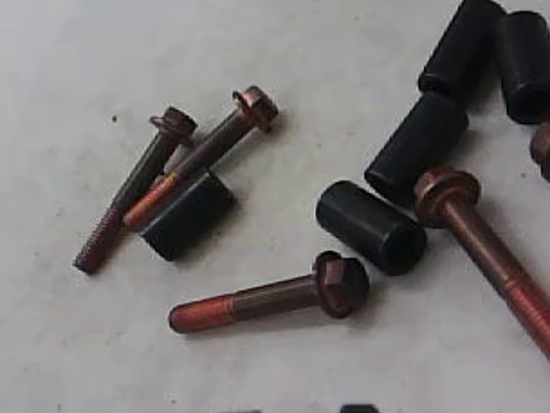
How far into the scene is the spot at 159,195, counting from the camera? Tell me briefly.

I'd estimate 32.3cm.

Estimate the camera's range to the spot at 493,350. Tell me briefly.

About 22.5cm.

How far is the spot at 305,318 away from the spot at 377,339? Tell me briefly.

~2.6cm

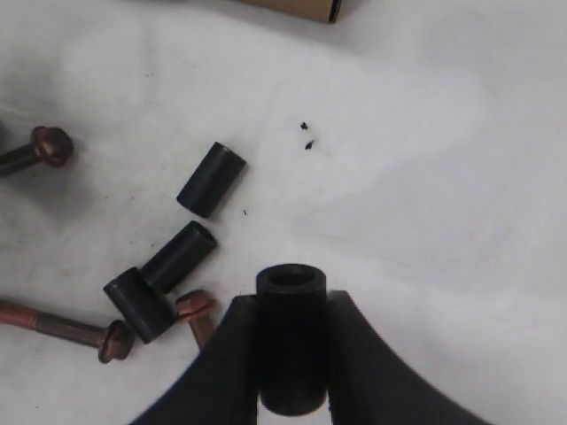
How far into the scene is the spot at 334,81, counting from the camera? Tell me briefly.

I'd estimate 20.3cm.

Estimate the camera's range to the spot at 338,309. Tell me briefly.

About 10.2cm.

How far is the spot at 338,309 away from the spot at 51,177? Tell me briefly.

~16.3cm

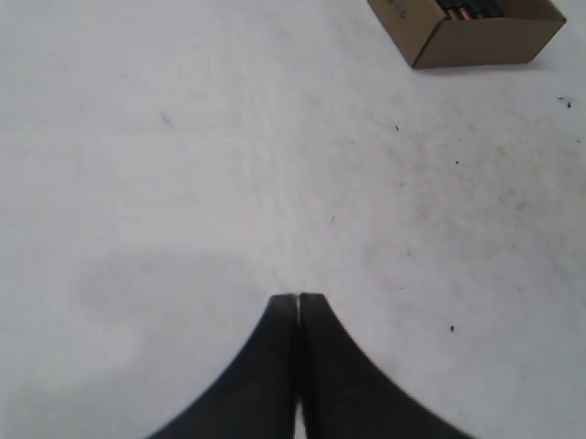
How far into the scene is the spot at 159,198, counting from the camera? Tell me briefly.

I'd estimate 25.4cm.

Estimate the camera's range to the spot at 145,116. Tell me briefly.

About 28.4cm.

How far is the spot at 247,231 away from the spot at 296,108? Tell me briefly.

~11.1cm

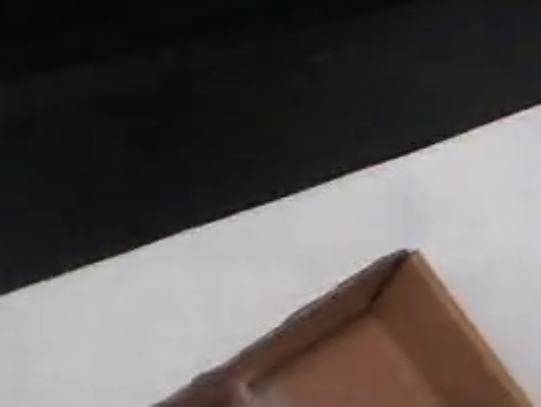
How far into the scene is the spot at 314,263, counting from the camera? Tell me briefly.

I'd estimate 38.8cm.

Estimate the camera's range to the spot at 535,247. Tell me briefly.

About 40.4cm.

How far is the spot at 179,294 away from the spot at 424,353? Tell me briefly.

~9.2cm

